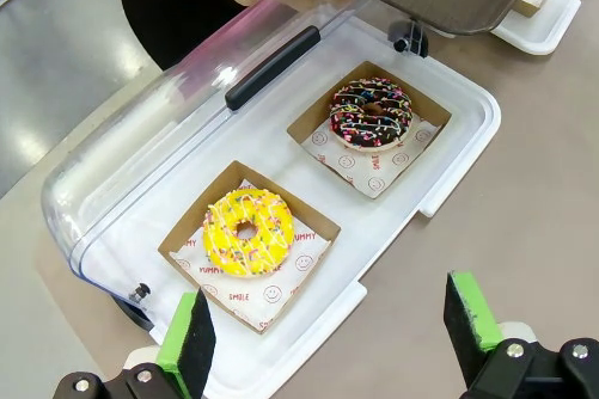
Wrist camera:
Which way must the yellow donut at pixel (258,209) move to reach the sprinkled donut at pixel (370,116), left or right? right
Horizontal direction for moving the sprinkled donut at pixel (370,116) to the cardboard box at pixel (237,171)? (left/right) left
Toward the yellow donut at pixel (258,209) in the image: is the sprinkled donut at pixel (370,116) moved up or down? down
Does the yellow donut at pixel (258,209) come in wider than 4 cm? Answer yes or no. Yes.
Would the robot find the sprinkled donut at pixel (370,116) too wide for its fingers, which open to 6 cm? Answer yes or no. Yes.
